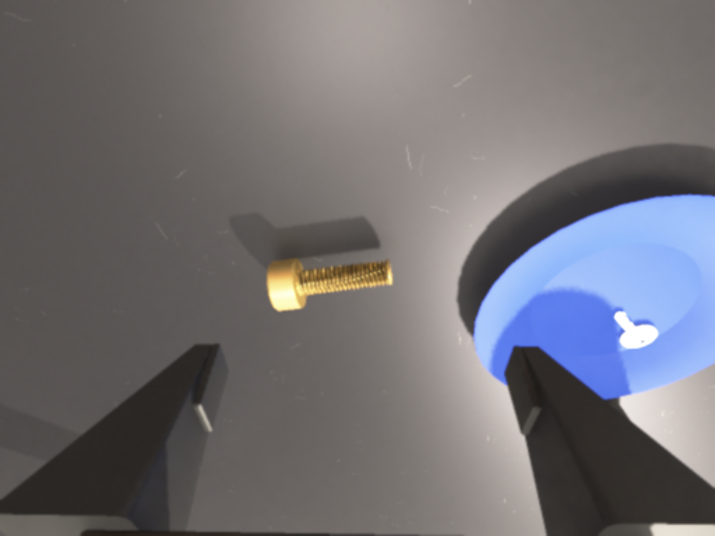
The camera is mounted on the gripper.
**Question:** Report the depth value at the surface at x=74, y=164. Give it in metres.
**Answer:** 0.229 metres

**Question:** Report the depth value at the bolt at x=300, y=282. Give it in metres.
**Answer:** 0.256 metres

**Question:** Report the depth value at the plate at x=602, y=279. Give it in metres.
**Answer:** 0.272 metres

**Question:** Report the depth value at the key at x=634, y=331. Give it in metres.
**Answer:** 0.298 metres

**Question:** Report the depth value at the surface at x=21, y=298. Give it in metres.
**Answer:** 0.295 metres

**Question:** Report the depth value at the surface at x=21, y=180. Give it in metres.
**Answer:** 0.236 metres

